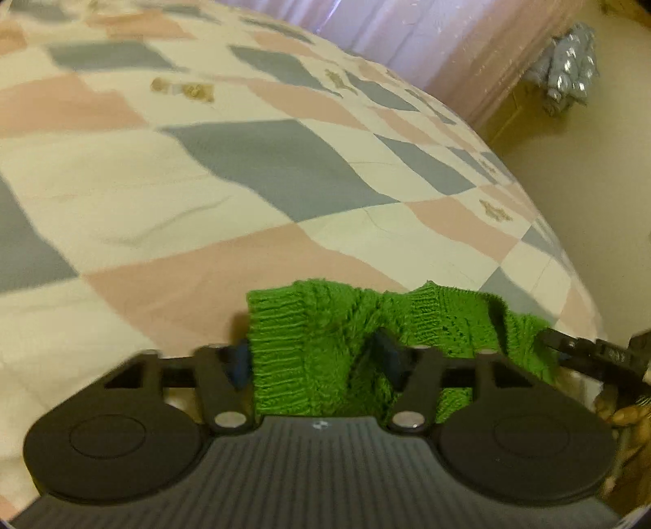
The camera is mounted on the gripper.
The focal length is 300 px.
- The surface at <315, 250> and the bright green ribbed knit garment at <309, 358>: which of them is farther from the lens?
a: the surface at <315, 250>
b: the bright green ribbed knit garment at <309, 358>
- a
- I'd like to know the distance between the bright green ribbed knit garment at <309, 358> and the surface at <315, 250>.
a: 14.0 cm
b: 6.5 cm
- b
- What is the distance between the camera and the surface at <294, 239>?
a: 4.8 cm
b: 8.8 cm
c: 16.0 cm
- c
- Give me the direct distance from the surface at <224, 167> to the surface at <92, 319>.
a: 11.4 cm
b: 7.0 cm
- a
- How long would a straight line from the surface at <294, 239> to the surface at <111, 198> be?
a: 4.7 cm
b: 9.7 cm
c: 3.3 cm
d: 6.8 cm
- b
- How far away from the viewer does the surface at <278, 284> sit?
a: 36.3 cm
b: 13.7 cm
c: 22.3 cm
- b
